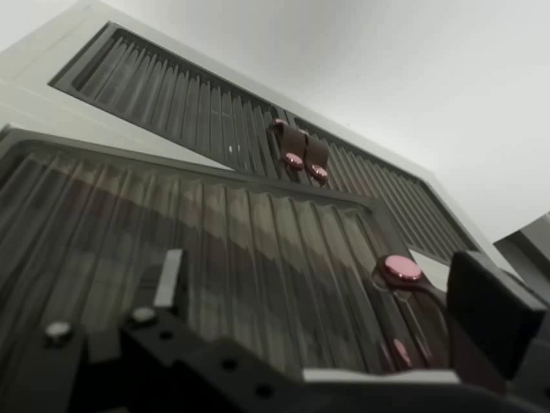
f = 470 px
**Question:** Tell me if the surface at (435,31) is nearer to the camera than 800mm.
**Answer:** yes

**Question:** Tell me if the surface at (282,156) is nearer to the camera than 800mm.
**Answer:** yes

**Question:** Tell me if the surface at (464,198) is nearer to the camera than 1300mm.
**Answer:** yes

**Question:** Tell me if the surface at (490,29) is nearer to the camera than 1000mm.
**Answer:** yes

